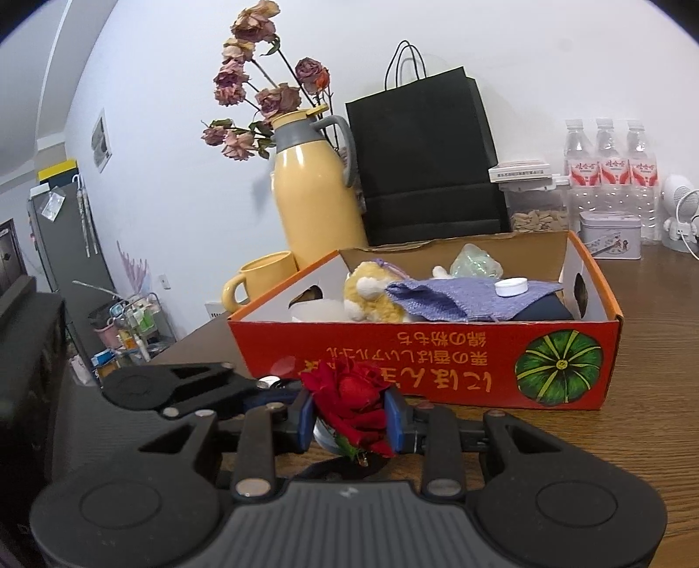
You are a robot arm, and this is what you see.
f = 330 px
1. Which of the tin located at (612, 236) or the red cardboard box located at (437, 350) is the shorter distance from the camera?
red cardboard box
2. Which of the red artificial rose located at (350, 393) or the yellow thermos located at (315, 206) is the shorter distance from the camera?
red artificial rose
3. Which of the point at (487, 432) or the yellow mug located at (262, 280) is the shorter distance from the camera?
point at (487, 432)
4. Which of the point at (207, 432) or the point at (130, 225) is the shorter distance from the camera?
point at (207, 432)
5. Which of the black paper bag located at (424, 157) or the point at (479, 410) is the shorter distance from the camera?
point at (479, 410)
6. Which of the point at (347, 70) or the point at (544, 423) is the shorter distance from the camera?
point at (544, 423)
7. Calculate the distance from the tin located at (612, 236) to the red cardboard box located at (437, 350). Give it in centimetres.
39.8
